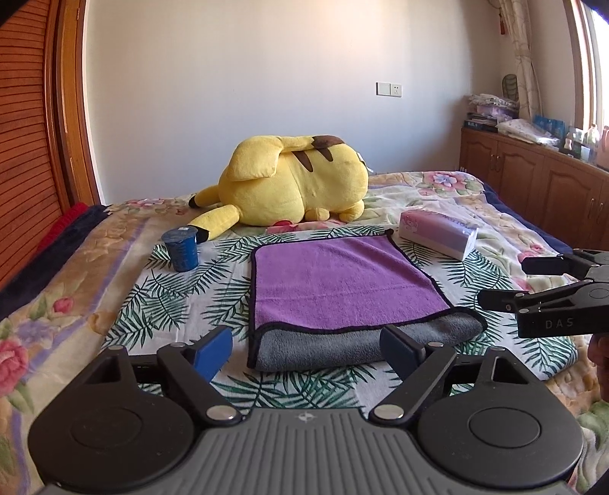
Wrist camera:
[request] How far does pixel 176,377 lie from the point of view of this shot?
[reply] 7.3 cm
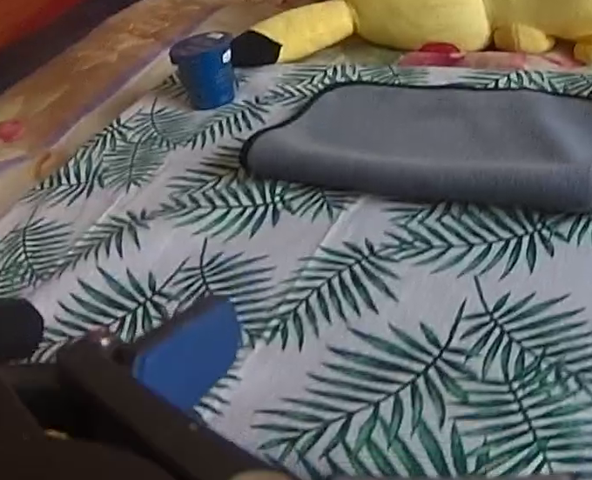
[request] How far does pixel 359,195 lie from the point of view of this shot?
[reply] 47.1 cm
